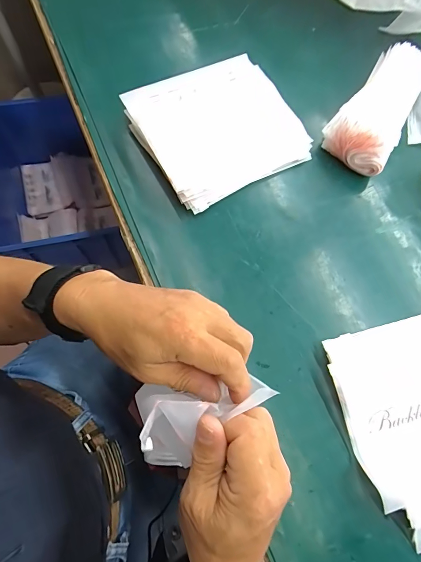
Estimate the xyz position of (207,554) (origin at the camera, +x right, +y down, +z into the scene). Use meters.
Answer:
(-0.002, 0.177, 0.215)

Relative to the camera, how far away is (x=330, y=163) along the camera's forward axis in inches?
18.78

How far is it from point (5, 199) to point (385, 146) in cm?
118.6

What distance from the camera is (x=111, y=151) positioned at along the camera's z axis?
450mm

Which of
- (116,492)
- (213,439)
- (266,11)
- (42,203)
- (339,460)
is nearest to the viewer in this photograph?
(213,439)

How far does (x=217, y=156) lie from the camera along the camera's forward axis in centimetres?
44.0

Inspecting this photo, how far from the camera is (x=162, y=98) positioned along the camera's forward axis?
0.444 m

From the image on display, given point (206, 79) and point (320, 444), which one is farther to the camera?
point (206, 79)

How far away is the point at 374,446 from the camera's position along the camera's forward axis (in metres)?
0.340

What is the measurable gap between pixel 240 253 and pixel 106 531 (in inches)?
13.62

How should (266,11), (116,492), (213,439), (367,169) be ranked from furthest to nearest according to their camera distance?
(266,11) → (367,169) → (116,492) → (213,439)

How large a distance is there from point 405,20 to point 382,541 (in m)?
0.709

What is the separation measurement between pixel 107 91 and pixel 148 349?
404 mm

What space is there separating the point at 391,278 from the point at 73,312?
36.1cm

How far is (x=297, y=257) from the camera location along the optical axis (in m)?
0.416

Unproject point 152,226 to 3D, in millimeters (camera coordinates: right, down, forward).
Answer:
(-70, -66, 418)

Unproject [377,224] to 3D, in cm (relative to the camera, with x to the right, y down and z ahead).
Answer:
(21.7, -7.3, 44.2)

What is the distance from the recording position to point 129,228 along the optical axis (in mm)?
420

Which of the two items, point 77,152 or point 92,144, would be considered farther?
point 77,152

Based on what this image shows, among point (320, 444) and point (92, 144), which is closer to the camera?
point (320, 444)

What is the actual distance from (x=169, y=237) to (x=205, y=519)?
0.959 feet

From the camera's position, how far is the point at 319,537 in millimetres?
319

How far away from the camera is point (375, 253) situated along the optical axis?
425 mm
